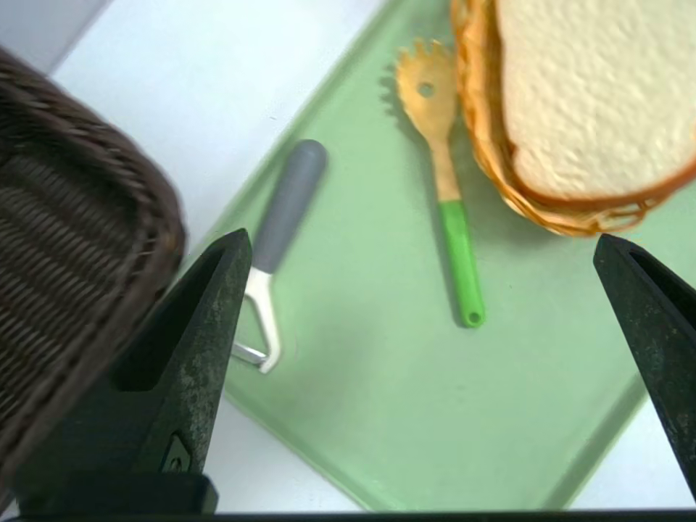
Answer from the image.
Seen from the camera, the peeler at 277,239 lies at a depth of 289 mm.
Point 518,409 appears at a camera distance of 273 mm.
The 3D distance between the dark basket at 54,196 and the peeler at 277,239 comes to 157 mm.
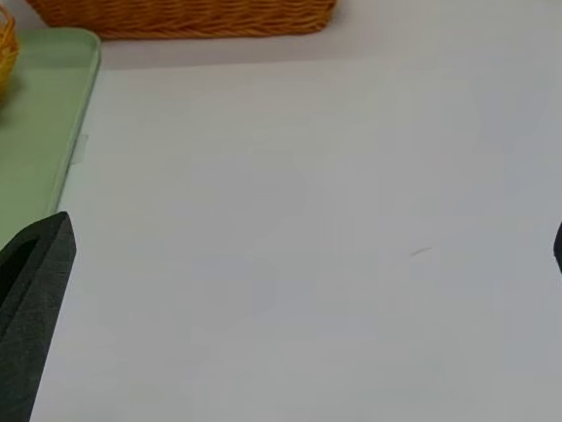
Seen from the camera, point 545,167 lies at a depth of 381 mm.
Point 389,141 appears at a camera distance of 402 mm.
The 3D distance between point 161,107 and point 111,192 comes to 92 mm.
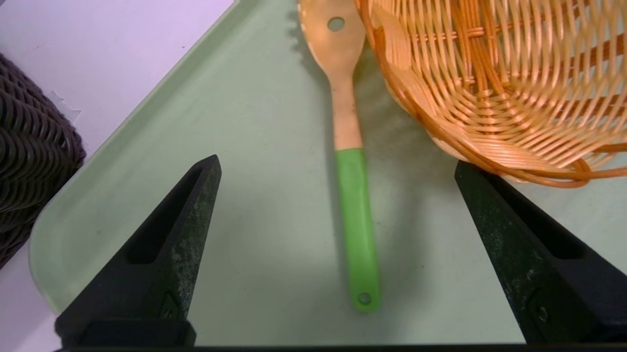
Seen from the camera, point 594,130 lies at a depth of 113 mm.
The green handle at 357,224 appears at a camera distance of 148 mm.
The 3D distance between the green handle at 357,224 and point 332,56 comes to 87 mm.
